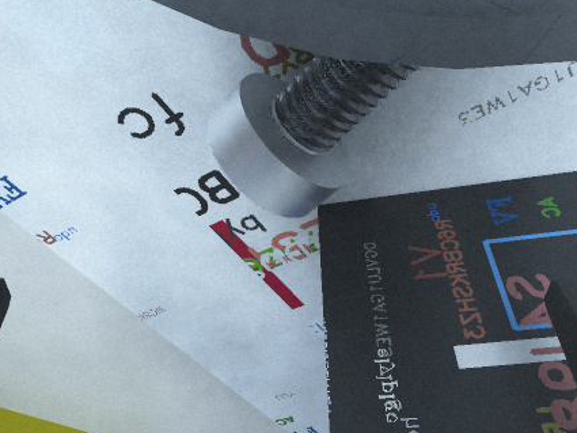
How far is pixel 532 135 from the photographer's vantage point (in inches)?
5.48

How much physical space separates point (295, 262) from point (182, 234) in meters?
0.03

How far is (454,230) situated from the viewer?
13.9 centimetres

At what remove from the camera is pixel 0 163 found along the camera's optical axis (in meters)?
0.14

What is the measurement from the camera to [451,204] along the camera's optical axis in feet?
0.48

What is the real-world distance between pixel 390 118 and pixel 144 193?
0.07 m

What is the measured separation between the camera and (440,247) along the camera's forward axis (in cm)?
13.6

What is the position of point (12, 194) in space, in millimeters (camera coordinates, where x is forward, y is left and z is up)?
(153, 75, 6)

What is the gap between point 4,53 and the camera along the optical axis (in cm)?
12.3

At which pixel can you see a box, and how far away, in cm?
(470,349), 11.6 cm

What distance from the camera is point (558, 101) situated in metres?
0.13

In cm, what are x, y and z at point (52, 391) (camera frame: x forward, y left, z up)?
(23.0, 9.5, -7.0)

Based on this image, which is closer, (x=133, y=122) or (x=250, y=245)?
(x=133, y=122)

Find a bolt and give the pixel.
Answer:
(298, 130)

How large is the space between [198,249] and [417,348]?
0.07 meters

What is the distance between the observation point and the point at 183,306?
0.612 ft

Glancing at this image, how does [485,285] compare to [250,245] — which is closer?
[485,285]

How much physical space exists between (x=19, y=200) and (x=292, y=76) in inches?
3.28
